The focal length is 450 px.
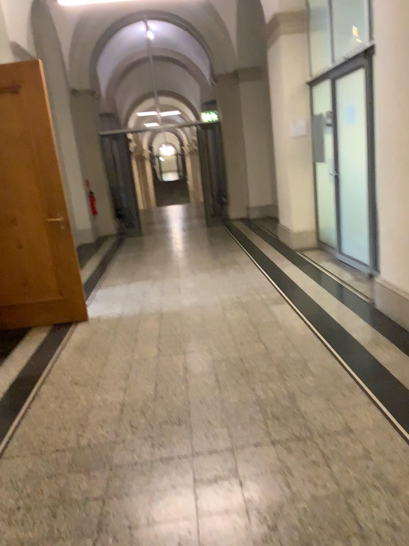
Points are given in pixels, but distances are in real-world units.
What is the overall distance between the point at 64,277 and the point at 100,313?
0.55 meters

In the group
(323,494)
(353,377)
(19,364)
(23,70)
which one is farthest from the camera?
(23,70)

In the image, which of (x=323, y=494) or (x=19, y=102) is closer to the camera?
(x=323, y=494)

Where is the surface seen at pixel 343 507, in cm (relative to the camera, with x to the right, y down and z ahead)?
(55, 94, 180)

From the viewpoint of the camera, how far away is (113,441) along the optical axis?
2.39 metres

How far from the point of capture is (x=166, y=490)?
2.00 metres

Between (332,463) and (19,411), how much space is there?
189 cm

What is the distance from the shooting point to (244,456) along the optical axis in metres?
2.16

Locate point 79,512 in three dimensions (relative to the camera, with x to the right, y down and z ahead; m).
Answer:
(-0.54, 1.03, 1.93)

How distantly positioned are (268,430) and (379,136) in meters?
2.30

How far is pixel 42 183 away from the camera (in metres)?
4.11

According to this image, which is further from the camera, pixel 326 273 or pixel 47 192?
pixel 326 273

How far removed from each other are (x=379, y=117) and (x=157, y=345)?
2397 mm

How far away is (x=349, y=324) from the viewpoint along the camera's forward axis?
358 centimetres

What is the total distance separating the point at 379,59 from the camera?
127 inches

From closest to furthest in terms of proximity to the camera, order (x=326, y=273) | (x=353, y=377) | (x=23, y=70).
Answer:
(x=353, y=377) < (x=23, y=70) < (x=326, y=273)

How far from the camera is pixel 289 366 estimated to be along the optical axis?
3006 mm

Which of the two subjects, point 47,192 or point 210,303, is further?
point 210,303

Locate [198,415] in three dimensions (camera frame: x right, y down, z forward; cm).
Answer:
(-4, 81, 255)

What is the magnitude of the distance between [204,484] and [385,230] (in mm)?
2413

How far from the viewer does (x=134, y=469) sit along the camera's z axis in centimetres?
216

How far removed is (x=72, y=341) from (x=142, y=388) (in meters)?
1.24

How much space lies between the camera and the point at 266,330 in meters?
3.67
